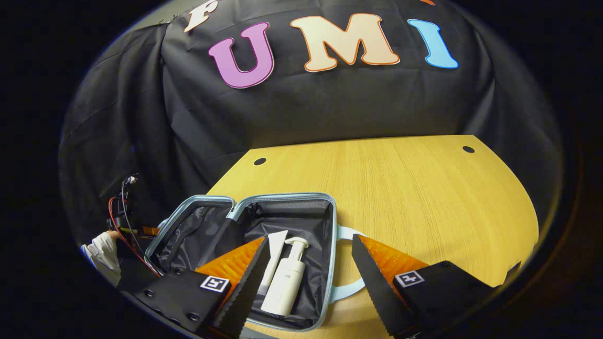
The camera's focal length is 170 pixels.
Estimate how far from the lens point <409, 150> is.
0.535 m
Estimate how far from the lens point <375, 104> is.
0.565 m
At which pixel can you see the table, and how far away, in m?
<419, 196>, 0.350 m
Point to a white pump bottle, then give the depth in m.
<287, 284>, 0.213 m
